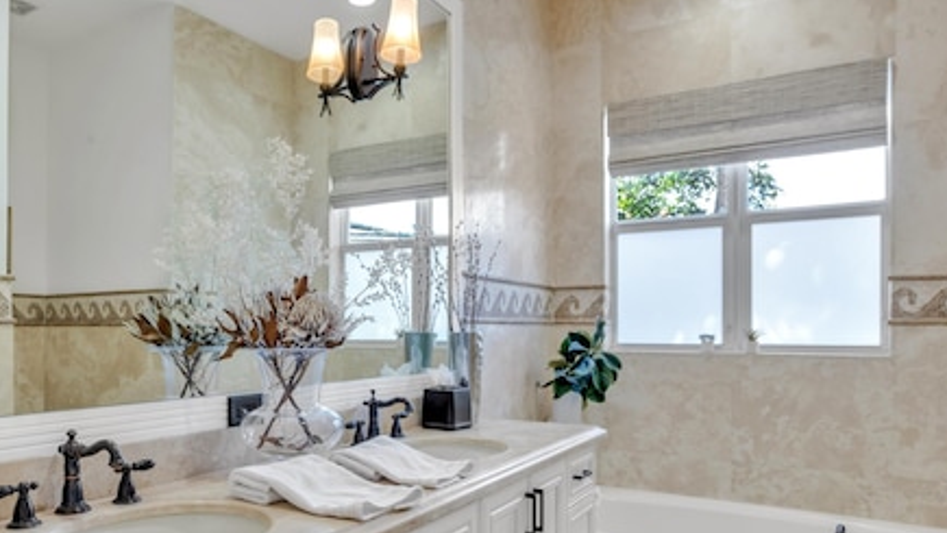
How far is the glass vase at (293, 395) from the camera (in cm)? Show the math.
Opposite edges: (292, 347), (292, 455)
Actual size ≈ 24.9 cm
Apparent size = 455 − 347 = 108 px
Focal length ≈ 700 px
Distance from the camera = focal length × actual size ÷ apparent size = 700 × 24.9 ÷ 108 = 161.4 cm
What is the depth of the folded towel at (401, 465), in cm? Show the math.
Opposite edges: (342, 449), (461, 478)
Actual size ≈ 27.8 cm
Apparent size = √((461 − 342)² + (478 − 449)²) = 122 px
Distance from the camera = focal length × actual size ÷ apparent size = 700 × 27.8 ÷ 122 = 159.5 cm
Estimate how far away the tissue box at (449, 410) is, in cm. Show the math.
Opposite edges: (421, 407), (471, 407)
Actual size ≈ 17.0 cm
Apparent size = 471 − 421 = 50 px
Distance from the camera = focal length × actual size ÷ apparent size = 700 × 17.0 ÷ 50 = 238.0 cm
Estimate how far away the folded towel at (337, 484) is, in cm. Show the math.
Opposite edges: (233, 469), (413, 505)
Actual size ≈ 35.8 cm
Apparent size = √((413 − 233)² + (505 − 469)²) = 184 px
Distance from the camera = focal length × actual size ÷ apparent size = 700 × 35.8 ÷ 184 = 136.2 cm
